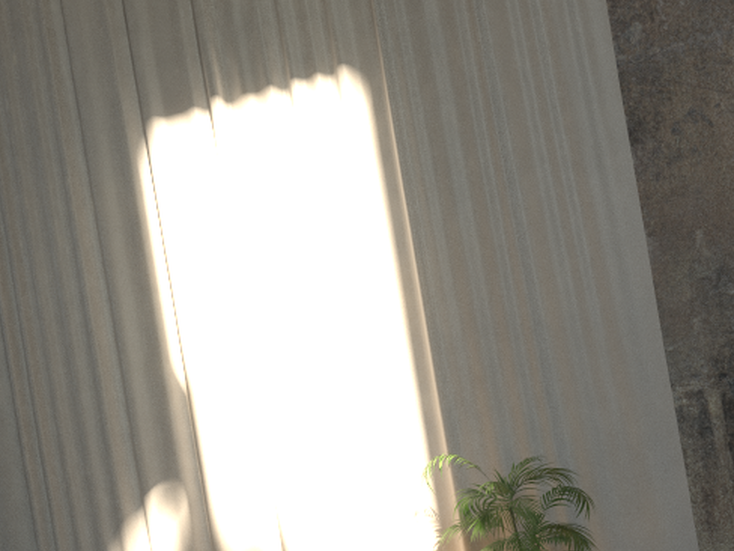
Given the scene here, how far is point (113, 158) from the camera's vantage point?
10.8 m

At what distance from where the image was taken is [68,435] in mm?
10700

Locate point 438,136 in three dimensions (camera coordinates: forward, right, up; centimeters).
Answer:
(1013, 51, 100)

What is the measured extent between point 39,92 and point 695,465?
5955 mm

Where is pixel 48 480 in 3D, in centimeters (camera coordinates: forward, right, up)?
(1066, -262, -167)

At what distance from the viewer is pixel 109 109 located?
10.9 metres

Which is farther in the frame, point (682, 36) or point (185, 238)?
point (185, 238)

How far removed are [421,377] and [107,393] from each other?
259 centimetres

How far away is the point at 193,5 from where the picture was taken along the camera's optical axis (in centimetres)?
1080

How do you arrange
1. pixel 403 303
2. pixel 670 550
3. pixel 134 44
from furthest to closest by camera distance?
1. pixel 134 44
2. pixel 403 303
3. pixel 670 550

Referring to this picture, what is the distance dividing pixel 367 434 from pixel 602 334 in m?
1.86

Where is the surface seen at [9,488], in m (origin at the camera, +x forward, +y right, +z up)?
(10.80, -3.00, -1.76)

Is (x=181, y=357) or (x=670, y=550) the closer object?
(x=670, y=550)

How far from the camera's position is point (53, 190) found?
10.9 m

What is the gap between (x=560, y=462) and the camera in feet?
31.6

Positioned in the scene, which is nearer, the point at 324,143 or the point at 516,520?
the point at 516,520

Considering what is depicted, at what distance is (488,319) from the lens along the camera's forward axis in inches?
390

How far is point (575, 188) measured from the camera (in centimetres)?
985

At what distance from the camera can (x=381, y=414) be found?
32.9ft

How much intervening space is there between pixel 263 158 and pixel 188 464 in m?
2.46

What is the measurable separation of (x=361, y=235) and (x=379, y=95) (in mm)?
1038

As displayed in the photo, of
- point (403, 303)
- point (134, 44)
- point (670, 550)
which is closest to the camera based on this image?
point (670, 550)

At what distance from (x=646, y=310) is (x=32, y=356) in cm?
488
